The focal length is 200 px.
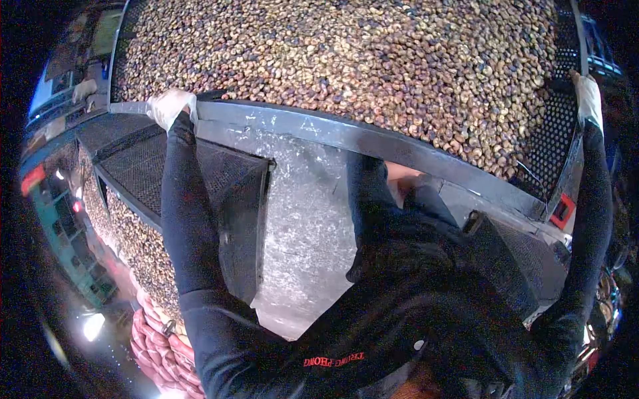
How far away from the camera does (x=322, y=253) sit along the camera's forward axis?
5.638 ft

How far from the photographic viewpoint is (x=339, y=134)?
299mm

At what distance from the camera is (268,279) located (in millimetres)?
2024

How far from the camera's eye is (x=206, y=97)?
572mm

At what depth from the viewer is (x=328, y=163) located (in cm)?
131.5

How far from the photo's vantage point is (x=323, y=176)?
1.381 metres

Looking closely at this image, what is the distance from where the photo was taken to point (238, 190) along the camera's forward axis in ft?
3.374

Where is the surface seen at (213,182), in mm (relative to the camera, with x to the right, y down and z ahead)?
(-595, -59, 894)

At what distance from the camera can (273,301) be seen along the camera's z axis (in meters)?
2.302

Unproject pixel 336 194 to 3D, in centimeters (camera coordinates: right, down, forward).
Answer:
(2.6, 0.1, 143.6)

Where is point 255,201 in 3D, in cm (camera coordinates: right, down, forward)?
(-48.8, 4.5, 123.4)

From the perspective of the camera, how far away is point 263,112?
1.006 feet
